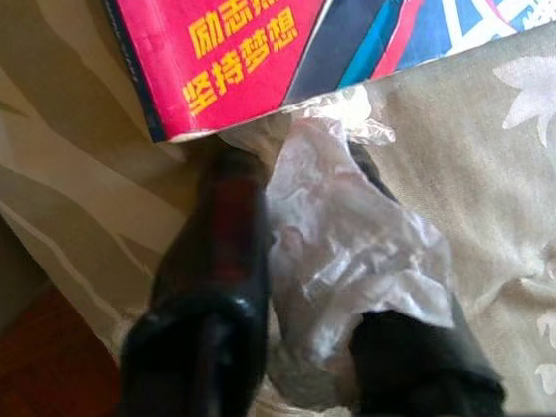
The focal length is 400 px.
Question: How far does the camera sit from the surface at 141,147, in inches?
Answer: Close to 4.0 inches.

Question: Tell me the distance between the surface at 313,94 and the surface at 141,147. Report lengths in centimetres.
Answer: Approximately 4.7 centimetres.

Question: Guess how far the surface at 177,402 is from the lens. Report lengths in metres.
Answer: The camera is 0.064 metres from the surface at 177,402.

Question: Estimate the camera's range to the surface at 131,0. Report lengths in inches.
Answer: Looks like 2.8 inches.

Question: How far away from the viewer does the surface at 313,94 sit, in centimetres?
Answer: It's roughly 8.4 centimetres from the lens.

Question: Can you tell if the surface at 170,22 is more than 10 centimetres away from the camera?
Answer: no

